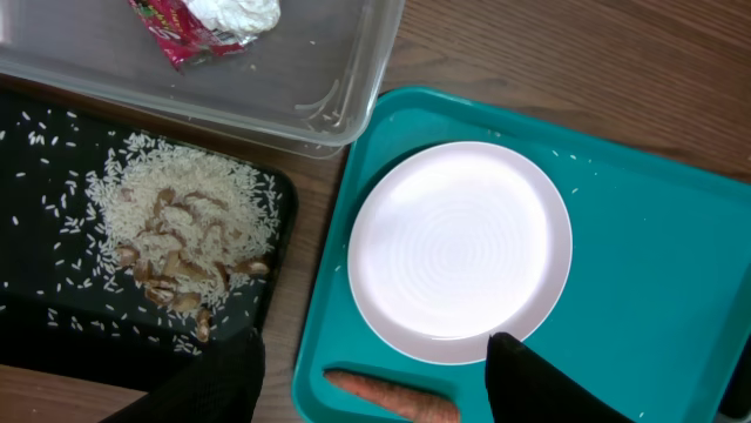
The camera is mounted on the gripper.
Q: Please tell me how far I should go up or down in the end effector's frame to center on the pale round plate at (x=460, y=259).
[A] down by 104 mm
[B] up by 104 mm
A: [A]
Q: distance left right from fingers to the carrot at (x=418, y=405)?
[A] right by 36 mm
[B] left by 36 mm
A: [A]
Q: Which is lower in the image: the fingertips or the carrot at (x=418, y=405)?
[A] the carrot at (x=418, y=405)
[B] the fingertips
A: [A]
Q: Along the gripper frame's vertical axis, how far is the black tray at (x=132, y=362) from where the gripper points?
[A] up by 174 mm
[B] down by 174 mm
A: [B]
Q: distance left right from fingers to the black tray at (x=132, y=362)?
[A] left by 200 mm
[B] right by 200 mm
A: [A]
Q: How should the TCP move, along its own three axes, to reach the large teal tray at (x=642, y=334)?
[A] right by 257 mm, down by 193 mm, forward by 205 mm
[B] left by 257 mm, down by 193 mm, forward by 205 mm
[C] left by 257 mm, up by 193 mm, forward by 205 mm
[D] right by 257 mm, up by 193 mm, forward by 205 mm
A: [A]
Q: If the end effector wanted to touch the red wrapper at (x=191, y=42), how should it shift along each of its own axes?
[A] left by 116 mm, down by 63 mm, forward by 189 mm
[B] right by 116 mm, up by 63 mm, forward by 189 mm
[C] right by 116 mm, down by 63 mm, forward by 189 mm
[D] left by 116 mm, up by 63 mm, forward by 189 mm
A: [D]
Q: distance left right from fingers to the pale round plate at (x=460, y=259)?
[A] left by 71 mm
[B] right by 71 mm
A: [B]
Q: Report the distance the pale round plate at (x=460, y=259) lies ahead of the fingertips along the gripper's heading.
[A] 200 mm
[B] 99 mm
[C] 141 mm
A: [A]
